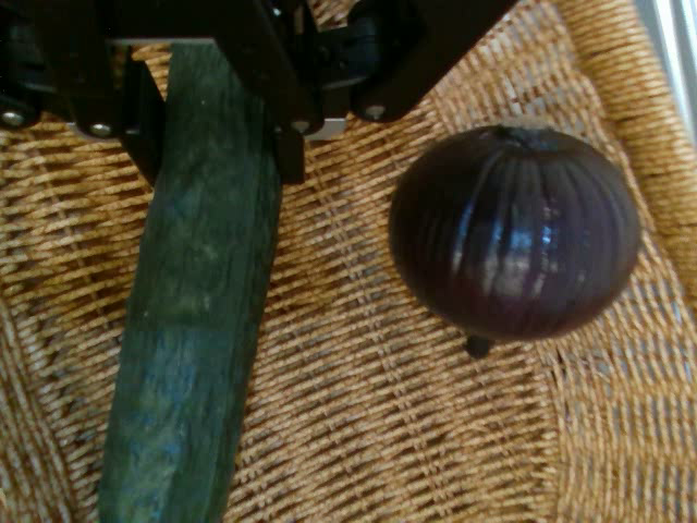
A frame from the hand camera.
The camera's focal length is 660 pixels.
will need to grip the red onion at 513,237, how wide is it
~7.6 centimetres
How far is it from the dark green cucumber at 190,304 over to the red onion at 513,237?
~9.3 centimetres
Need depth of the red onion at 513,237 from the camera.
~19.2 centimetres
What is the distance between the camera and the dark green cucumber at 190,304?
~17.6 centimetres
